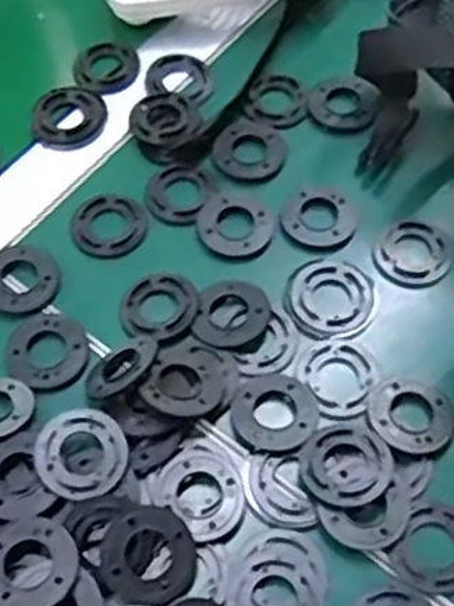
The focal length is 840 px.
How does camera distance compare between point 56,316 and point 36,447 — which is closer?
point 36,447

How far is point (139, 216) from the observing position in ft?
1.636

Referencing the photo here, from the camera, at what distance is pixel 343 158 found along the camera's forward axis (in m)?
0.520

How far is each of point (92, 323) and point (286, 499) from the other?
14.3cm

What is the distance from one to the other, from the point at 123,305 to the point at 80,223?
0.063 m

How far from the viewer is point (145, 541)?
15.69 inches

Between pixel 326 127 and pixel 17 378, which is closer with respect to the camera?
pixel 17 378

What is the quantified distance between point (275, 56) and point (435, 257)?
0.179 meters

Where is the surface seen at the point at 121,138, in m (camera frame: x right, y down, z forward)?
(-0.066, -0.103, 0.525)

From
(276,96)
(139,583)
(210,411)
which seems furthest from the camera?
(276,96)

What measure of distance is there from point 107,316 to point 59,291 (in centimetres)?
3.3

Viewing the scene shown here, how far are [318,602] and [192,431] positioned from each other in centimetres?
10.5

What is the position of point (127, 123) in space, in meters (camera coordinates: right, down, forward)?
(-0.063, -0.113, 0.528)

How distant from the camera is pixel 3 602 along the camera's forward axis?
371 millimetres

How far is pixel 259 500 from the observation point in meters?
0.416

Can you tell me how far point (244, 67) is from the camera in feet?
1.791

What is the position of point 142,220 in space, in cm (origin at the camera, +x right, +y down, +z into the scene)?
(-5.0, -4.9, 49.8)

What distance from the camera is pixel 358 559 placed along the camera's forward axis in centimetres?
40.8

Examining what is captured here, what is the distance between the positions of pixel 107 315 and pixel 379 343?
150mm

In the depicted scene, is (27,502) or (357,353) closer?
(27,502)

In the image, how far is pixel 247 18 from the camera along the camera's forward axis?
23.05 inches

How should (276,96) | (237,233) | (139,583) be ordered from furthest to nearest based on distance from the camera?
(276,96) > (237,233) > (139,583)

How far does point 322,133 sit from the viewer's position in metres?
0.530
